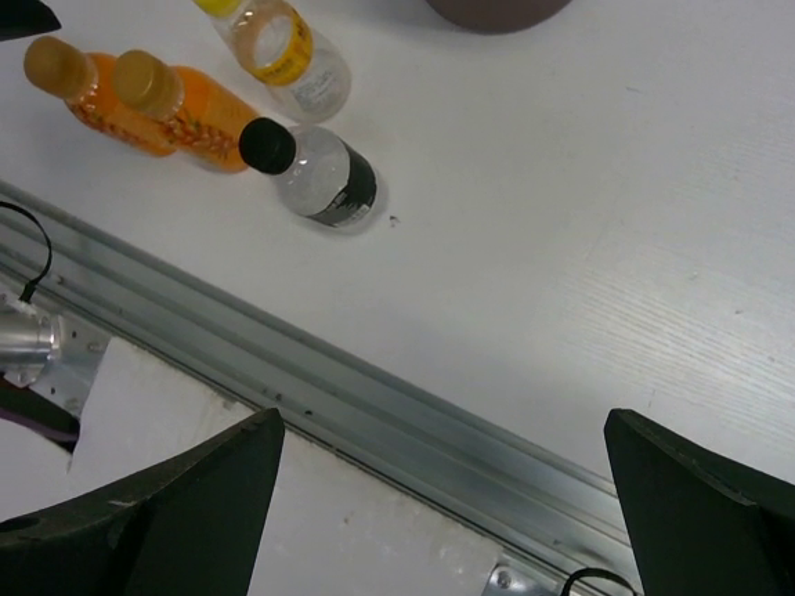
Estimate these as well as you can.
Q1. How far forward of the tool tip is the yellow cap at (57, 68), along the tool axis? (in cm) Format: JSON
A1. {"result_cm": 32.9}

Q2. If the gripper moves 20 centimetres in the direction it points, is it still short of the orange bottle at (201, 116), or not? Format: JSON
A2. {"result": true}

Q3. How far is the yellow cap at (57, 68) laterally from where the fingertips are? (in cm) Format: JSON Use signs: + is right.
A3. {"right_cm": -28.2}

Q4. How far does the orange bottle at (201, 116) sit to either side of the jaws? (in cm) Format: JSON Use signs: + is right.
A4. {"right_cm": -18.4}

